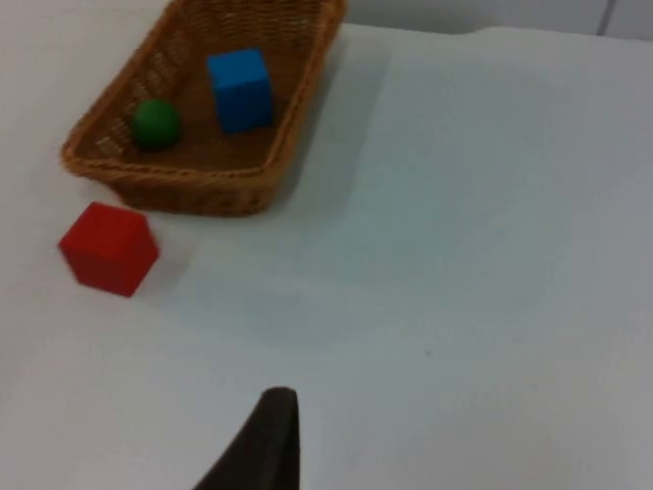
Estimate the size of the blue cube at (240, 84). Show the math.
Actual size ~ 7.1 cm
Opposite edges: (234, 51), (249, 129)
Size in the image = sqrt((249 - 234)**2 + (129 - 51)**2) = 79 px
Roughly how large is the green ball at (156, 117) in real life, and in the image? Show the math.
Actual size ~ 4.4 cm
Opposite edges: (156, 99), (156, 149)
Size in the image = 149 - 99 = 50 px
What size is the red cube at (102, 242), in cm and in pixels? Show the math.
Actual size ~ 6.5 cm
Opposite edges: (73, 223), (146, 272)
Size in the image = sqrt((146 - 73)**2 + (272 - 223)**2) = 88 px
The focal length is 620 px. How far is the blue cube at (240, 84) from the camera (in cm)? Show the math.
Depth = focal length * actual size / size in the image = 620 * 7.1 / 79 = 55.7 cm
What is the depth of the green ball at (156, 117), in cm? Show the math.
Depth = focal length * actual size / size in the image = 620 * 4.4 / 50 = 54.6 cm
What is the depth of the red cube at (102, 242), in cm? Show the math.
Depth = focal length * actual size / size in the image = 620 * 6.5 / 88 = 45.8 cm
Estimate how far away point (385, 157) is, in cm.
57.9
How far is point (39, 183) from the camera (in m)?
0.582
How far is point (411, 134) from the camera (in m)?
0.599
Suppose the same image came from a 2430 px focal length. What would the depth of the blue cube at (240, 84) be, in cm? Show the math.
Depth = focal length * actual size / size in the image = 2430 * 7.1 / 79 = 218.4 cm
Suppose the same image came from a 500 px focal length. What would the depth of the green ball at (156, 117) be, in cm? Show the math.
Depth = focal length * actual size / size in the image = 500 * 4.4 / 50 = 44.0 cm
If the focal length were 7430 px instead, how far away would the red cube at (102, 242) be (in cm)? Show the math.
Depth = focal length * actual size / size in the image = 7430 * 6.5 / 88 = 548.8 cm
